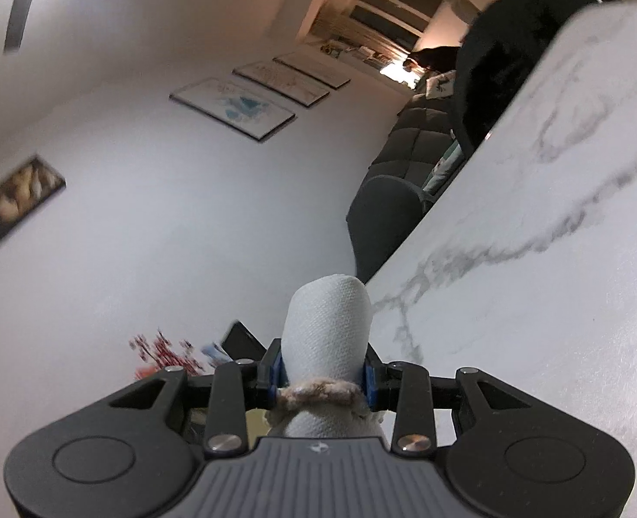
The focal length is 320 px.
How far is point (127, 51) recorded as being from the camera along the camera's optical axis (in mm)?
1768

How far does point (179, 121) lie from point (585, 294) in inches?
76.01

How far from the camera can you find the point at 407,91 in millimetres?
3583

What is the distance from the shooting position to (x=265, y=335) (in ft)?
3.60

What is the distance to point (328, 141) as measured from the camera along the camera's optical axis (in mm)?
2070

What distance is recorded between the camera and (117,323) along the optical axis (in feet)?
2.89

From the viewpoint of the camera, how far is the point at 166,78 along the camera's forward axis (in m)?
1.84

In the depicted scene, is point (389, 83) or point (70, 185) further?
point (389, 83)

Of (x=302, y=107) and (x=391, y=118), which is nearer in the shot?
(x=302, y=107)

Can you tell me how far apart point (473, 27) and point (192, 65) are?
222.2 cm

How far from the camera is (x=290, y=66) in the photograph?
276.0 centimetres

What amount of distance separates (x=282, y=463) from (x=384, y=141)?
2.64 m

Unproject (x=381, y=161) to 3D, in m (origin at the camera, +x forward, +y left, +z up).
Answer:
(1.926, -0.393, 0.610)

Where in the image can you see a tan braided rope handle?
(321,391)

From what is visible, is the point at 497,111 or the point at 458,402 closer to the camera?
the point at 458,402

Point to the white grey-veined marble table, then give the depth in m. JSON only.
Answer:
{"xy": [553, 283], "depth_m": 0.171}

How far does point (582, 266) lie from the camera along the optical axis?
0.15 m

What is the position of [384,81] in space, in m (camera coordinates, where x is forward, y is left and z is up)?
(3.596, -0.837, 2.264)

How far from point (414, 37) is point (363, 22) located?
831 mm
